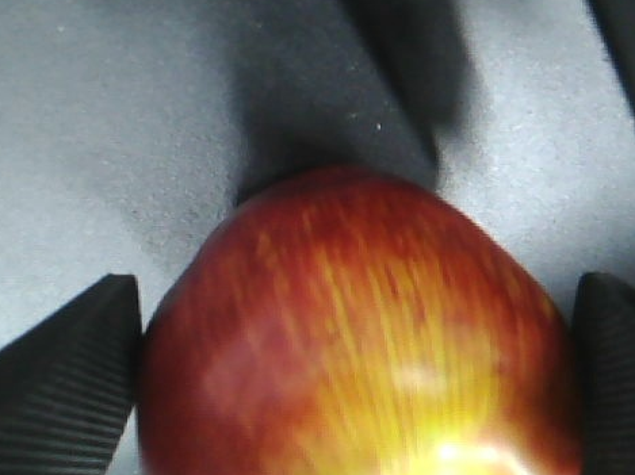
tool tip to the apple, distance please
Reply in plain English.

2.6 centimeters from the fingertips.

